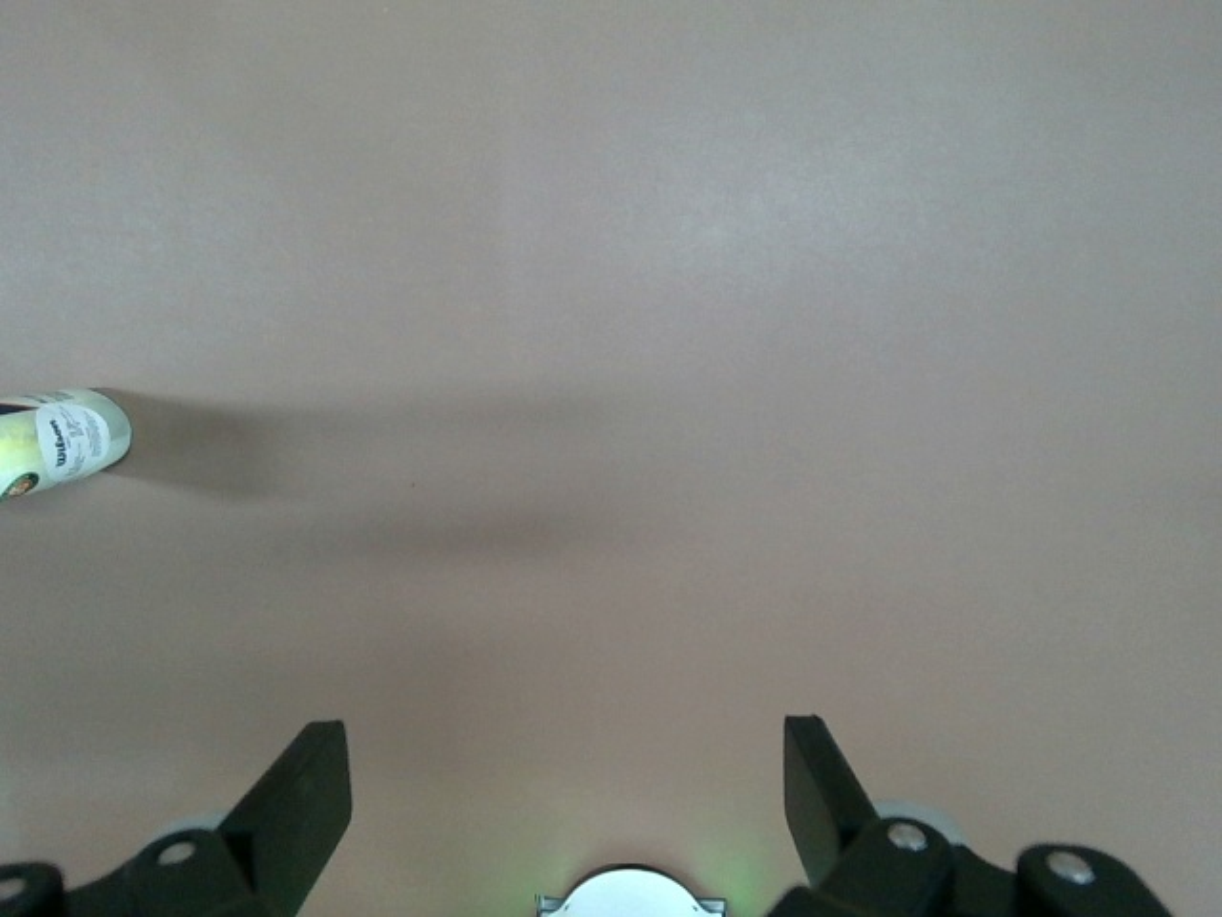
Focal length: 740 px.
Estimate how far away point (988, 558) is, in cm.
63.5
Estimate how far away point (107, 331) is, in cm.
61.6
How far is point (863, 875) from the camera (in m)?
0.097
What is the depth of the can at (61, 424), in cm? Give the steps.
Physical size ~ 7.5 cm
Endpoints: (57, 392), (69, 483)
Apparent size = sqrt((69 - 57)**2 + (483 - 392)**2) = 92 px
Depth = focal length * physical size / apparent size = 740 * 7.5 / 92 = 60.3 cm
